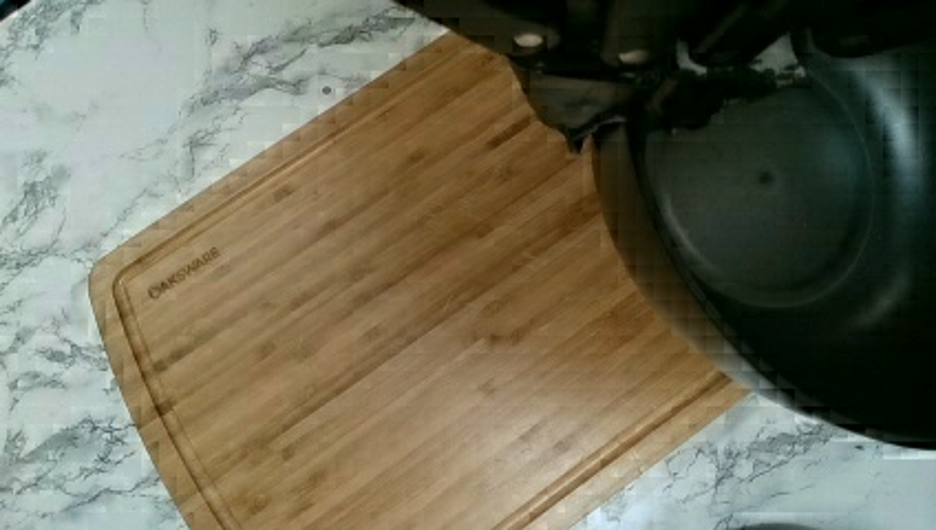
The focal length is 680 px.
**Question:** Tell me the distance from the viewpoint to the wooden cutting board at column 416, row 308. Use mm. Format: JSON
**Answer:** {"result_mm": 418}

